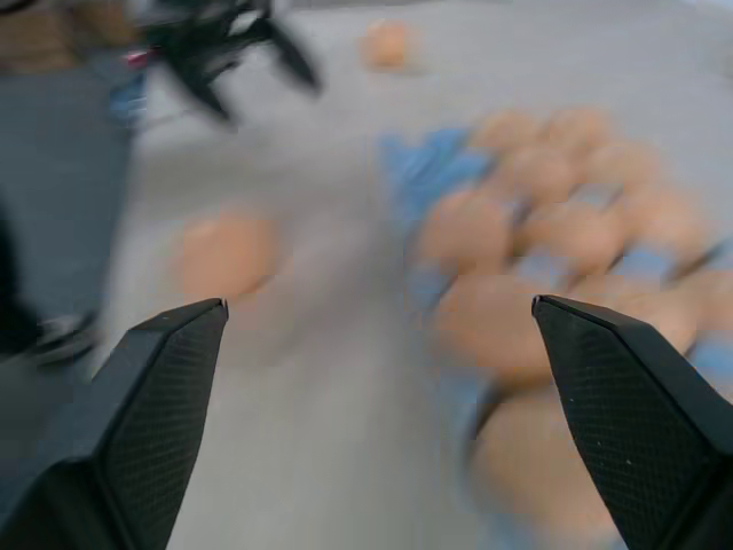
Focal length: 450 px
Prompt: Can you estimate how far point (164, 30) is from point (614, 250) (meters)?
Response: 0.265

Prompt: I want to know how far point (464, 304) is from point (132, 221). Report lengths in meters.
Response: 0.208

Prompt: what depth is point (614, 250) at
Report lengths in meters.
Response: 0.189

